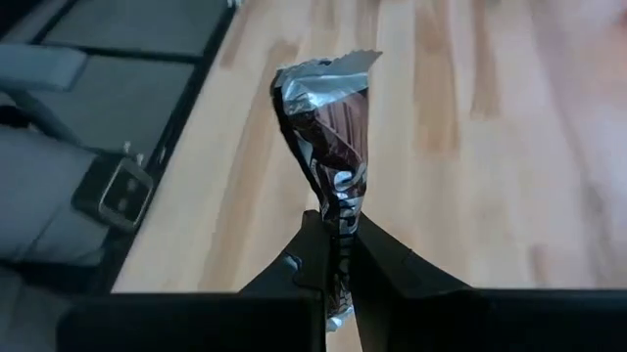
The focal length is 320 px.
Query: How much distance lies between pixel column 540, row 17 and the dark silver-grey wrapped bar at column 333, row 157, point to point?
Result: Around 44.2 centimetres
Query: How far from the camera would you say the dark silver-grey wrapped bar at column 333, row 157 is?
Result: Around 8.2 centimetres
Query: Looking at this photo, what's the depth of pixel column 447, row 107?
Result: Around 31.9 centimetres
Query: Compute the norm of the vector from pixel column 506, row 214 to pixel column 218, row 53.
Result: Around 34.8 centimetres
